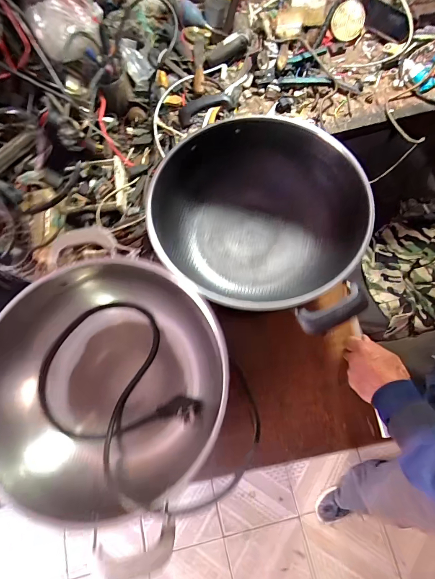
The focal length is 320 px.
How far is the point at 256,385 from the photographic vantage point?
0.638 m

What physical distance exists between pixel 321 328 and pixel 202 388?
0.733 feet

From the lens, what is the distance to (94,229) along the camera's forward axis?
477 mm

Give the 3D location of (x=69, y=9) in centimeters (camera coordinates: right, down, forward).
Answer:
(-33.8, -63.8, 72.3)

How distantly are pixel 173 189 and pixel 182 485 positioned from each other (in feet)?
1.557

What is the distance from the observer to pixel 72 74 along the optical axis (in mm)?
807

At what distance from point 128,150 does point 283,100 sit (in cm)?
41.5

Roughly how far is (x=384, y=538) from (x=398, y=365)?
46.56 inches

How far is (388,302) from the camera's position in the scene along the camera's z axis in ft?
3.350

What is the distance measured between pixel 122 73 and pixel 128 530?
35.06 inches

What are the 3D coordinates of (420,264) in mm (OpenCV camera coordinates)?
(675, -84, 1055)

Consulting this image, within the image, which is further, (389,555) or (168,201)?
(389,555)

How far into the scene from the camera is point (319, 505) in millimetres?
1218

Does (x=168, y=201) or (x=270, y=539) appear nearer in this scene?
(x=168, y=201)

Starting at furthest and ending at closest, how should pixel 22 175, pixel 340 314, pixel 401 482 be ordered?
pixel 401 482, pixel 22 175, pixel 340 314

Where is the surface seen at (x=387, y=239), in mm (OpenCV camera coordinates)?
(595, -176, 1108)

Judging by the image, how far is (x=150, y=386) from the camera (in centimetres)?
53.3

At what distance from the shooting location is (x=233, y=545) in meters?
1.218

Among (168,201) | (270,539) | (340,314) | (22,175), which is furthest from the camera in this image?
(270,539)

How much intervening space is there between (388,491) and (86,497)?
2.699 ft

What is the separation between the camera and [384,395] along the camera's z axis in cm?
50.1

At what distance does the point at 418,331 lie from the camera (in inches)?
41.08
